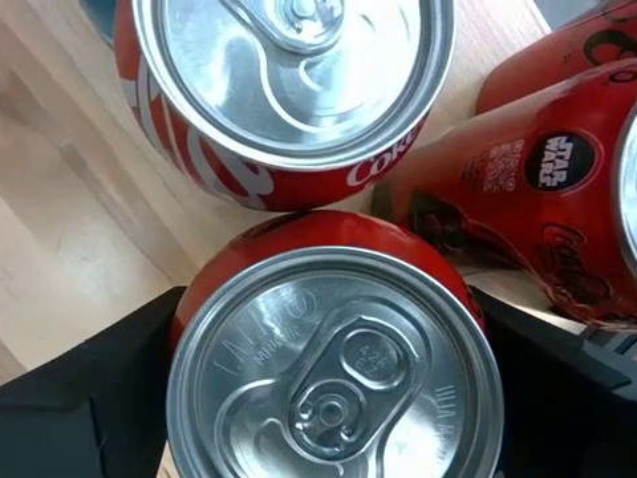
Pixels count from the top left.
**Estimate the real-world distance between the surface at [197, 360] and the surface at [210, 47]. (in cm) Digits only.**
5.1

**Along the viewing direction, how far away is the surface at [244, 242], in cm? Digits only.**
8.2

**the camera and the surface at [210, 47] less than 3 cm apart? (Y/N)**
N

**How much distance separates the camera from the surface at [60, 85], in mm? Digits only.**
211

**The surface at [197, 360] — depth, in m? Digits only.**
0.070

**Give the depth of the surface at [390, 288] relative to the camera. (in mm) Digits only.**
73

